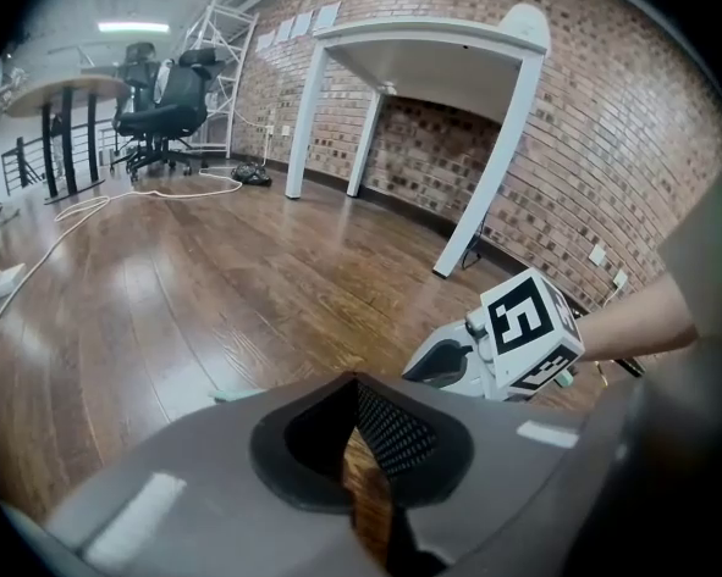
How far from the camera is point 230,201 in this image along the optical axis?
22.40 inches

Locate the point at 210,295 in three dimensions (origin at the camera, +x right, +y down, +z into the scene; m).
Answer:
(-0.242, 0.013, 0.245)

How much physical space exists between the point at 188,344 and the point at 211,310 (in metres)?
0.06

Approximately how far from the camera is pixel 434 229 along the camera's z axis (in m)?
1.03

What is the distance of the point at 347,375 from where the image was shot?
0.10 m

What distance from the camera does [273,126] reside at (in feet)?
4.07

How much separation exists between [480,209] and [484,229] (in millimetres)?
611

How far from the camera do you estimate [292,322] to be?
26.3 centimetres

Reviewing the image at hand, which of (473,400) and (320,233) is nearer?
(473,400)

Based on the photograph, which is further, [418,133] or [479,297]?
[418,133]

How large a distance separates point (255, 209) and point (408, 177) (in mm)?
863

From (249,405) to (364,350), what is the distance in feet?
0.70

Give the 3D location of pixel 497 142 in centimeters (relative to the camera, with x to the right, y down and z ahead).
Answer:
(34.3, -35.7, 32.0)

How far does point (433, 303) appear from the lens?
1.374ft

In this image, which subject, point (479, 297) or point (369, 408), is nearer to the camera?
point (369, 408)

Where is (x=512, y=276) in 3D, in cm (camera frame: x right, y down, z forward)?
(85.4, -6.3, 87.8)

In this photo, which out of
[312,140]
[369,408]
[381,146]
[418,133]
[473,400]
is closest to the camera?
[473,400]

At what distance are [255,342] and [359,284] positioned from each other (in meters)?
0.23

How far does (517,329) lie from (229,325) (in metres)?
0.33

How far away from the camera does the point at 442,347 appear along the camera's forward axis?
0.21 metres

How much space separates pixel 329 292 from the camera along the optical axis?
0.34 meters

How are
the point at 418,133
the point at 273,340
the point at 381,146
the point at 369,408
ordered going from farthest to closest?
the point at 381,146 → the point at 418,133 → the point at 273,340 → the point at 369,408

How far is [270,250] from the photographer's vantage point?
392mm
